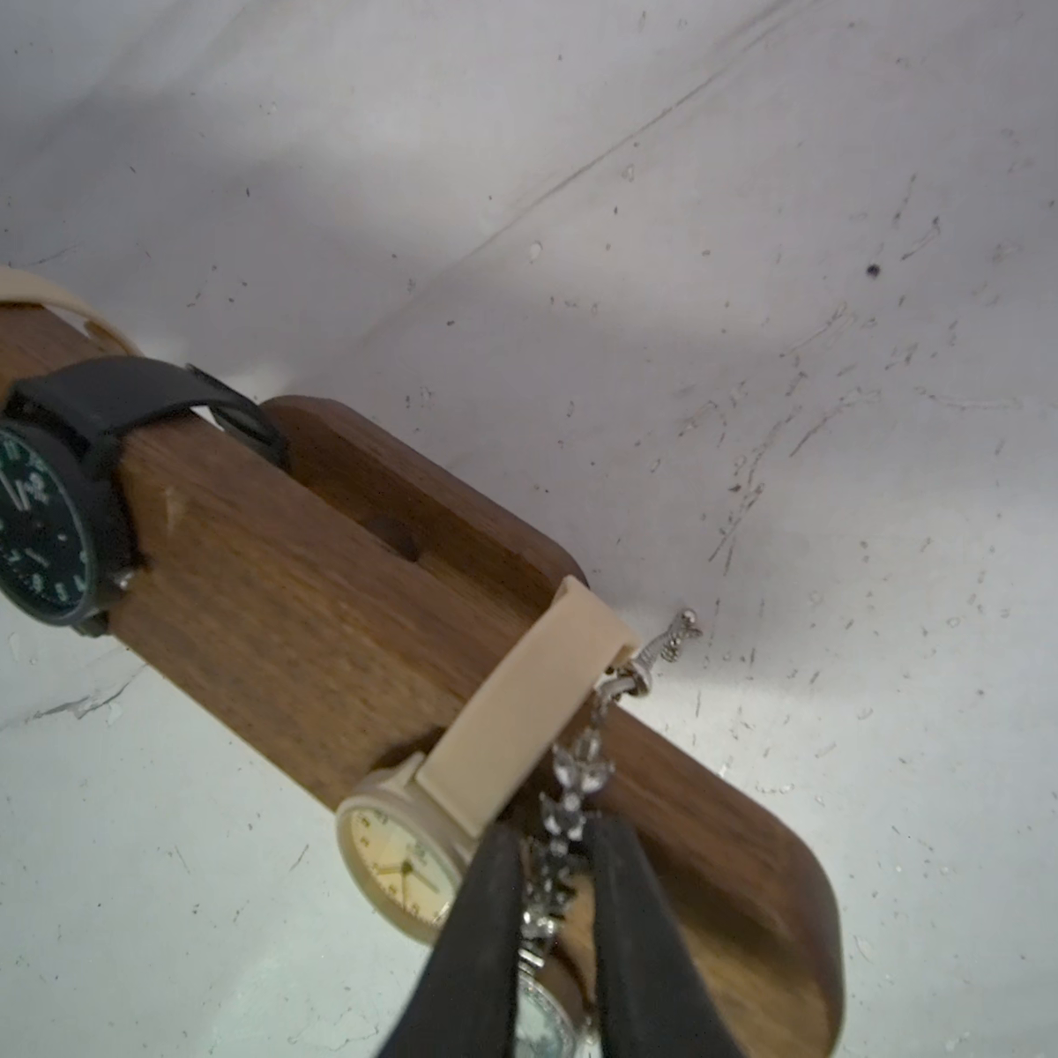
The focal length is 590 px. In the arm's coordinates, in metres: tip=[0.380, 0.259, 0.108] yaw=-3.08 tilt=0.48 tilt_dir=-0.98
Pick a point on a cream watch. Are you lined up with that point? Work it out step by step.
Cream watch: at (416, 813)
Spot straight below the gripper: (554, 855)
Error right in the picture ≈ -0.022 m
Error up in the picture ≈ 0.005 m
Picture right, in the arm's axes = (cos(yaw), sin(yaw)) = (cos(-3.08), sin(-3.08)) = (-0.998, -0.062)
Picture up, in the arm's axes = (-sin(yaw), cos(yaw)) = (0.062, -0.998)
Move = error right × picture right + error up × picture up = -0.022 × (-0.998, -0.062) + 0.005 × (0.062, -0.998) = (0.022, -0.004) m
Target = tip + move = (0.380, 0.259) + (0.022, -0.004) = (0.402, 0.255) m
Distance to move = √(0.022² + (-0.004)²) = 0.022 m
Lined up (within 0.02 m)? 0.022 ≥ 0.02, so no
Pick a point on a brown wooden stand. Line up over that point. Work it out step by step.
Brown wooden stand: at (334, 592)
Spot straight below the gripper: (554, 855)
Error right in the picture ≈ -0.042 m
Error up in the picture ≈ 0.038 m
Picture right, in the arm's axes = (cos(yaw), sin(yaw)) = (cos(-3.08), sin(-3.08)) = (-0.998, -0.062)
Picture up, in the arm's axes = (-sin(yaw), cos(yaw)) = (0.062, -0.998)
Move = error right × picture right + error up × picture up = -0.042 × (-0.998, -0.062) + 0.038 × (0.062, -0.998) = (0.044, -0.035) m
Target = tip + move = (0.380, 0.259) + (0.044, -0.035) = (0.424, 0.224) m
Distance to move = √(0.044² + (-0.035)²) = 0.056 m
Lined up already (within 0.02 m)? 0.056 ≥ 0.02, so no
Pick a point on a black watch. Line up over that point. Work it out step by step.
Black watch: at (40, 504)
Spot straight below the gripper: (554, 855)
Error right in the picture ≈ -0.099 m
Error up in the picture ≈ 0.051 m
Picture right, in the arm's axes = (cos(yaw), sin(yaw)) = (cos(-3.08), sin(-3.08)) = (-0.998, -0.062)
Picture up, in the arm's axes = (-sin(yaw), cos(yaw)) = (0.062, -0.998)
Move = error right × picture right + error up × picture up = -0.099 × (-0.998, -0.062) + 0.051 × (0.062, -0.998) = (0.102, -0.045) m
Target = tip + move = (0.380, 0.259) + (0.102, -0.045) = (0.482, 0.214) m
Distance to move = √(0.102² + (-0.045)²) = 0.111 m
Lined up already (within 0.02 m)? 0.111 ≥ 0.02, so no
